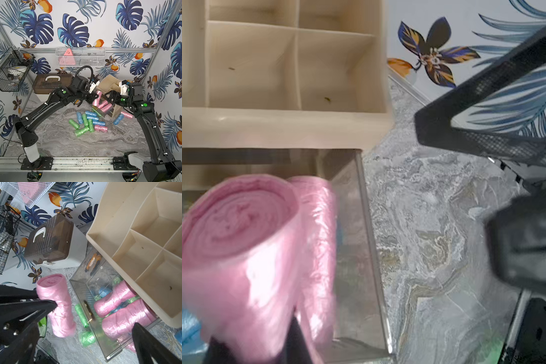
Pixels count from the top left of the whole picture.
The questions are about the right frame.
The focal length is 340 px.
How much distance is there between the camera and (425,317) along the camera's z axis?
47.1 centimetres

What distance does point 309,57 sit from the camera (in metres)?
0.209

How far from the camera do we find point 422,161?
0.559 meters

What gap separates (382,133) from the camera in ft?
0.695

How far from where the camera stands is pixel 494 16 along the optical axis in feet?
1.745

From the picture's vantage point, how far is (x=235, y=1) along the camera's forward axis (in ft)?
0.692

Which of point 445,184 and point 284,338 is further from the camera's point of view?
point 445,184

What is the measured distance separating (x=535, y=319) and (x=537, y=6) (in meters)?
0.378

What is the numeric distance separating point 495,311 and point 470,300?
0.036 meters

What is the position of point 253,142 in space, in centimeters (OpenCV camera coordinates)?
(-6.2, -2.1, 18.3)

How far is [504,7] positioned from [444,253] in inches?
12.80

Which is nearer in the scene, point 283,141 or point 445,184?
point 283,141

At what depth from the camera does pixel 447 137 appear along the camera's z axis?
0.564 ft

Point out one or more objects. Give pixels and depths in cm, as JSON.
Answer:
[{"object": "pink roll", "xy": [240, 245], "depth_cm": 7.8}]

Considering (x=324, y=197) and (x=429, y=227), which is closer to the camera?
(x=324, y=197)

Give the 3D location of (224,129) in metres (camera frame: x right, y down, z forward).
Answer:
(-0.074, -0.026, 0.167)

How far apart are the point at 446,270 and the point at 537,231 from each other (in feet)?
1.446

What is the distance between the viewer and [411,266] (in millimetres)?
488
